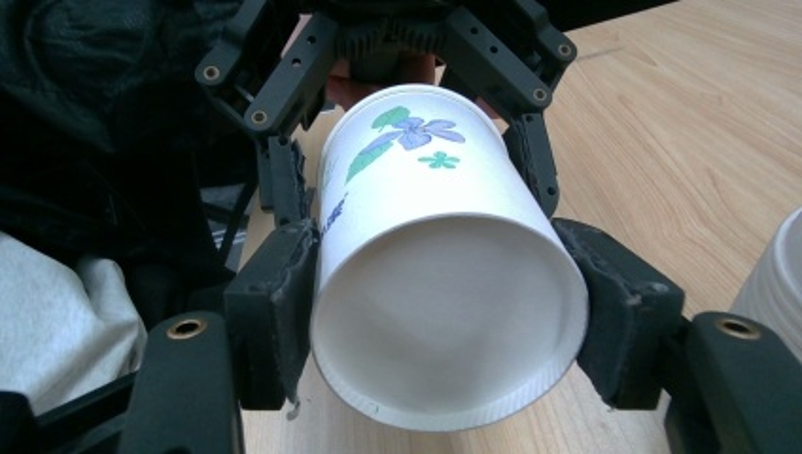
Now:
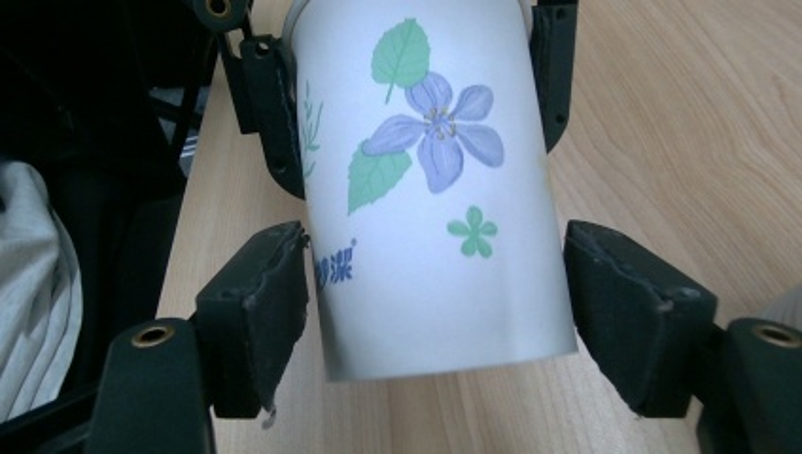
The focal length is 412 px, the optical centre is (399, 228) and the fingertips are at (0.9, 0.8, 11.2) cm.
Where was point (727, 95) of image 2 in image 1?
[672, 184]
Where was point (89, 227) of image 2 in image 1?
[158, 312]
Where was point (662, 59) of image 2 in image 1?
[619, 157]
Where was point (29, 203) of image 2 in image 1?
[117, 292]
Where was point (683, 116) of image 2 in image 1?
[638, 202]
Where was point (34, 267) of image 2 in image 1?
[122, 344]
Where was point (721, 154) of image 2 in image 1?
[670, 231]
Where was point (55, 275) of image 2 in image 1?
[133, 351]
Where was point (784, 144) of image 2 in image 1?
[718, 222]
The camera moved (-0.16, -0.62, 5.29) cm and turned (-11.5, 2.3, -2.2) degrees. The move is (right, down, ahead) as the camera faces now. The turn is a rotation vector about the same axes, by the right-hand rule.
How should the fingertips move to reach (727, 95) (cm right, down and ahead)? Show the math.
In image 1: (672, 184)
Lens distortion: small
Without the rotation = (672, 184) rotated by (11.5, -2.3, 2.2) degrees = (662, 110)
Shift in x = 662 - 727 = -65 px
Pixels from centre = 662 - 399 = 263 px
Depth = (focal length · move right - pixels from centre · move ahead) / shift = (412 · (-0.16) - 263 · 5.29) / (-65) = (-65.92 - 1391.27) / (-65) = -1457.19 / (-65) = 22.4 cm
Right of the camera ≈ 18.0 cm
Down from the camera ≈ -7.3 cm
Offset = (right, down, depth) - fingertips = (18.0, -7.3, 22.4) - (0.9, 0.8, 11.2) = (17.1, -8.1, 11.2) cm
Between the fingers? no
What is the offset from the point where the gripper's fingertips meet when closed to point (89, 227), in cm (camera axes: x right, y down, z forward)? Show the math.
In image 1: (158, 312)
Lens distortion: small
Without the rotation = (158, 312) rotated by (11.5, -2.3, 2.2) degrees = (138, 220)
Shift in x = 138 - 89 = 49 px
Pixels from centre = 138 - 399 = -261 px
Depth = (focal length · move right - pixels from centre · move ahead) / shift = (412 · (-0.16) - (-261) · 5.29) / 49 = (-65.92 - (-1380.69)) / 49 = 1314.77 / 49 = 26.8 cm
Right of the camera ≈ -20.4 cm
Down from the camera ≈ 0.0 cm
Offset = (right, down, depth) - fingertips = (-20.4, 0.0, 26.8) - (0.9, 0.8, 11.2) = (-21.3, -0.8, 15.6) cm
Between the fingers? no
